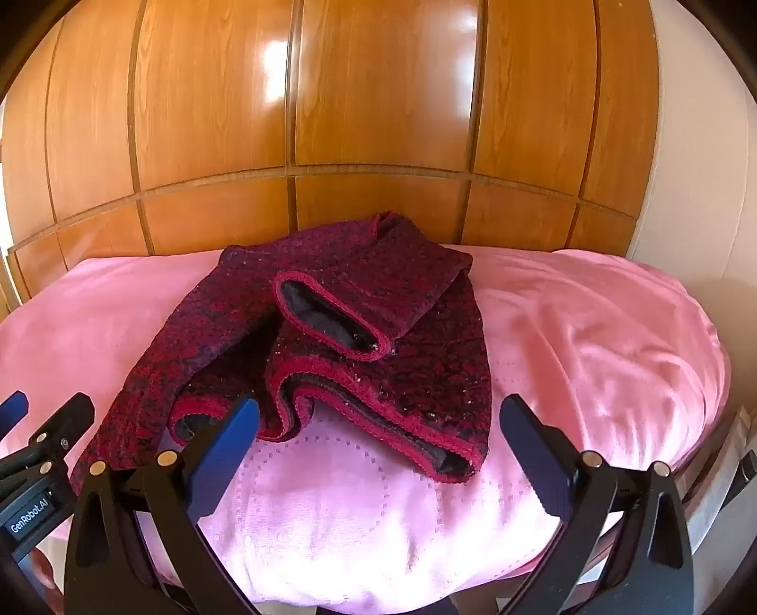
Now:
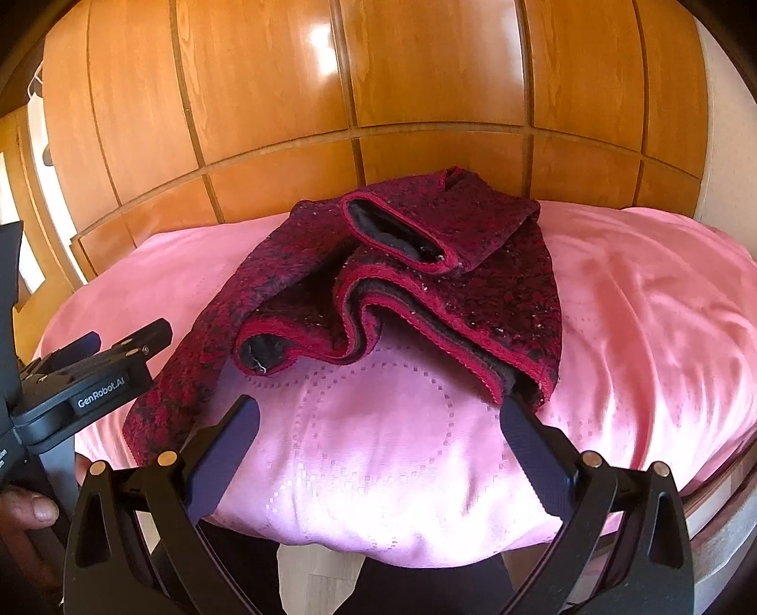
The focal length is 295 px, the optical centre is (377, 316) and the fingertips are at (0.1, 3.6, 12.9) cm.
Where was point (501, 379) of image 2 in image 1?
[432, 457]
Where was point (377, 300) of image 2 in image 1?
[311, 391]
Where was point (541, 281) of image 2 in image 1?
[471, 347]
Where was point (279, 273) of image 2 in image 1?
[209, 342]
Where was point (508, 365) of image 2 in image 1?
[440, 448]
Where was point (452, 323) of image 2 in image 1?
[384, 414]
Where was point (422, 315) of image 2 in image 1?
[355, 404]
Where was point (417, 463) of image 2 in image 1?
[358, 533]
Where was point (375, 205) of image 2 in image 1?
[309, 288]
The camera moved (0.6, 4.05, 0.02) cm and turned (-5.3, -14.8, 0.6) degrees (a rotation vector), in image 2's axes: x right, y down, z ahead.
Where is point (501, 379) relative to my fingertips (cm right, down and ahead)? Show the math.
Same point in image 1: (432, 457)
Lens distortion: too large to triangulate
Depth ≈ 18.1 cm
Right of the camera ≈ 8.2 cm
Down from the camera ≈ 4.2 cm
From the fingertips = (right, down, depth) - fingertips = (8.2, 4.2, 18.1) - (0.1, 3.6, 12.9) = (8.1, 0.6, 5.2) cm
Between the fingers? no
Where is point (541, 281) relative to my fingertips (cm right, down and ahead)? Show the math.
Same point in image 1: (471, 347)
Lens distortion: too large to triangulate
Depth ≈ 26.1 cm
Right of the camera ≈ 16.4 cm
Down from the camera ≈ -3.6 cm
From the fingertips = (right, down, depth) - fingertips = (16.4, -3.6, 26.1) - (0.1, 3.6, 12.9) = (16.3, -7.2, 13.2) cm
Between the fingers? no
